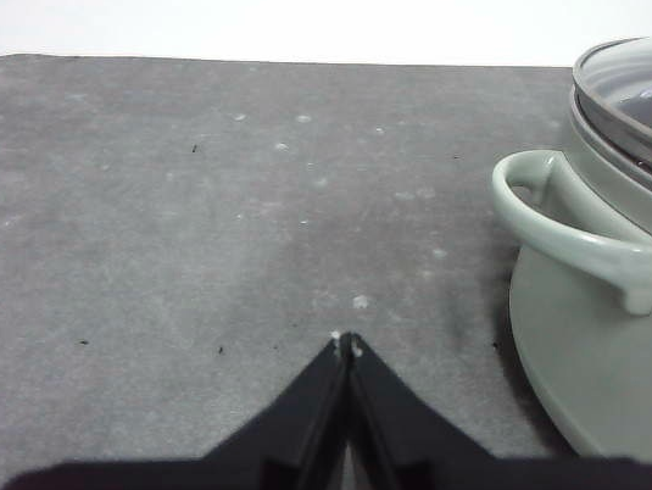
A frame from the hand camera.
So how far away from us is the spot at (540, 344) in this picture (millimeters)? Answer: 236
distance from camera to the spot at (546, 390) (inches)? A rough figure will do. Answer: 9
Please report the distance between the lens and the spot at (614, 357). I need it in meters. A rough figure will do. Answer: 0.19
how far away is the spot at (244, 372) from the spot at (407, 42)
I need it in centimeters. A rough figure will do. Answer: 56
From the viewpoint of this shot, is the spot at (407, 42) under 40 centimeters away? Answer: No.
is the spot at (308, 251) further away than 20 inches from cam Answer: No.
